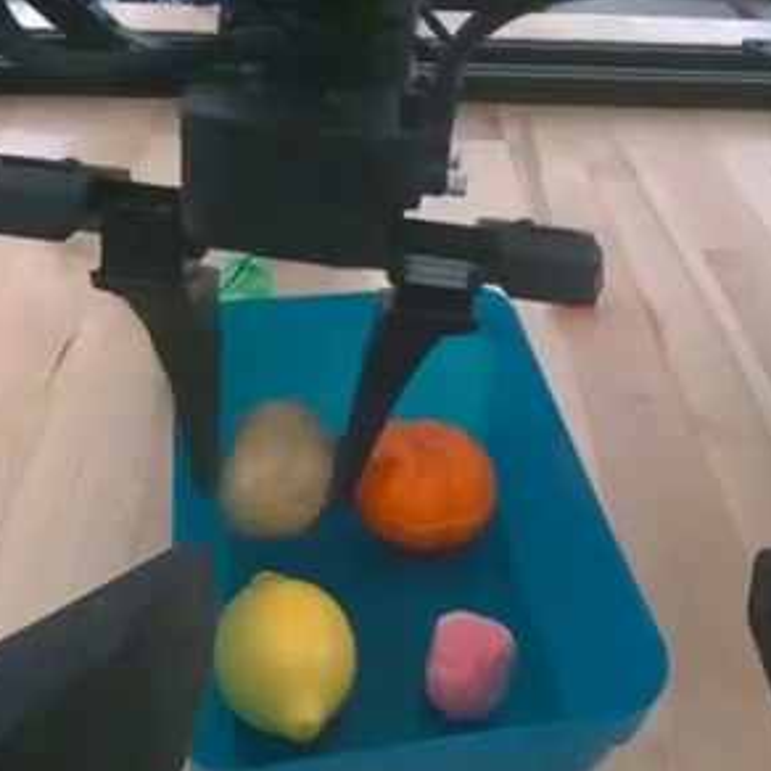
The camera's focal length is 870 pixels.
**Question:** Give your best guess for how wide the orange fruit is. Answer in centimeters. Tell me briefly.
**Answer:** Maybe 4.9 centimeters.

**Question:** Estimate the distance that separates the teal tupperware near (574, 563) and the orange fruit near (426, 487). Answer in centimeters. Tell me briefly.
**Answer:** Straight line: 5.8 centimeters.

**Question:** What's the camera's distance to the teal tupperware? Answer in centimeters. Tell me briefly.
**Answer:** 27.8 centimeters or so.

